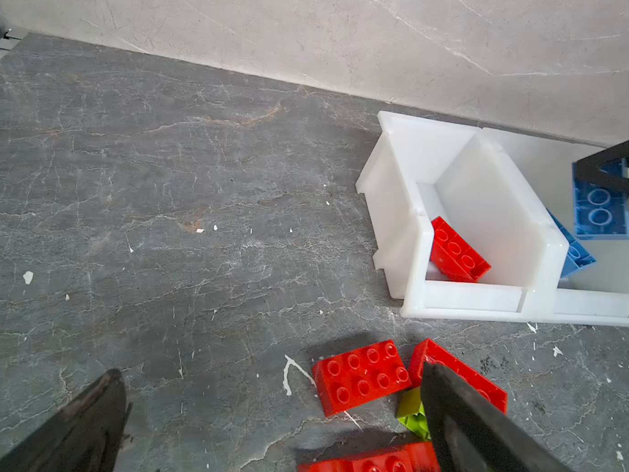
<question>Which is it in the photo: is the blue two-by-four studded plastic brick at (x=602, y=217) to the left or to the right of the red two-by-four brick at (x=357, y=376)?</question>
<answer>right</answer>
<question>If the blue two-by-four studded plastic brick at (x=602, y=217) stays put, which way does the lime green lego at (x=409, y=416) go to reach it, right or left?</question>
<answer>right</answer>
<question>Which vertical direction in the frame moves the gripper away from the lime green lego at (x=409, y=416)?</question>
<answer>up</answer>
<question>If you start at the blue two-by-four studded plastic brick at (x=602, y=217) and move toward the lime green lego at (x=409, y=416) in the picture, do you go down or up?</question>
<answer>down</answer>
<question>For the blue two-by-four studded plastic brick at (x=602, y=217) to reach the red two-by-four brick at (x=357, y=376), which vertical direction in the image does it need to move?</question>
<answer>down</answer>
